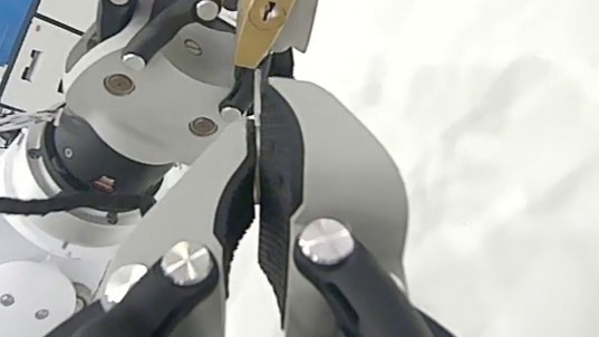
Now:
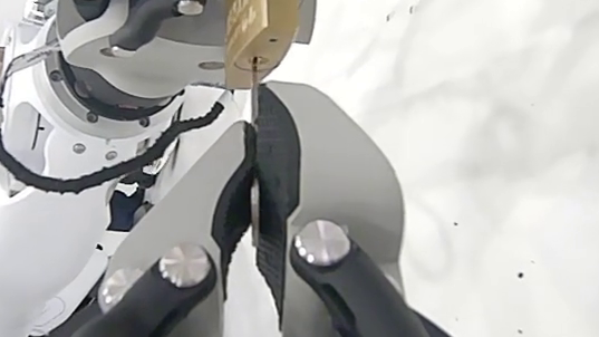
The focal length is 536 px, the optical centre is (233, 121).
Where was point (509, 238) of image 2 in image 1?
out of view
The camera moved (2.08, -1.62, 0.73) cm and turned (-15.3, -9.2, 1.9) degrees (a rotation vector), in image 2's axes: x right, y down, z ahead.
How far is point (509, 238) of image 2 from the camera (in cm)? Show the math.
Same point in image 1: out of view, so can't triangulate
Depth ≈ 23.1 cm
